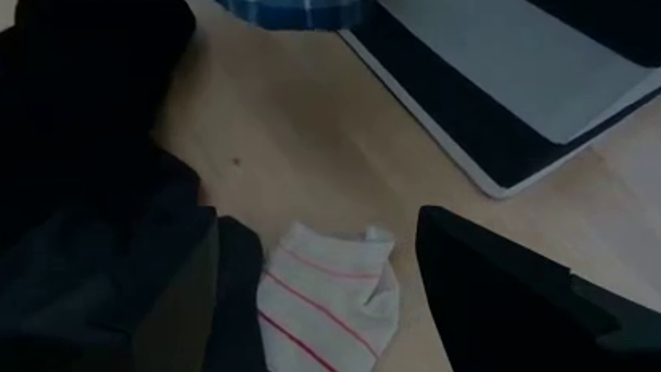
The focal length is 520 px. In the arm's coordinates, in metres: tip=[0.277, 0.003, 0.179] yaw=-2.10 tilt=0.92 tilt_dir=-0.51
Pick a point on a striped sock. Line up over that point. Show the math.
Striped sock: at (328, 313)
Where the gripper would land: (299, 364)
Gap right in the image ≈ 0.015 m
Gap up in the image ≈ 0.024 m
Image right, in the arm's axes = (cos(yaw), sin(yaw)) = (cos(-2.10), sin(-2.10)) = (-0.505, -0.863)
Image up, in the arm's axes = (-sin(yaw), cos(yaw)) = (0.863, -0.505)
Move = gap right × image right + gap up × image up = 0.015 × (-0.505, -0.863) + 0.024 × (0.863, -0.505) = (0.013, -0.025) m
Goal = tip + move = (0.277, 0.003) + (0.013, -0.025) = (0.290, -0.022) m
Distance to move = √(0.013² + (-0.025)²) = 0.028 m
Lined up to begin with (within 0.02 m)? 0.028 ≥ 0.02, so no
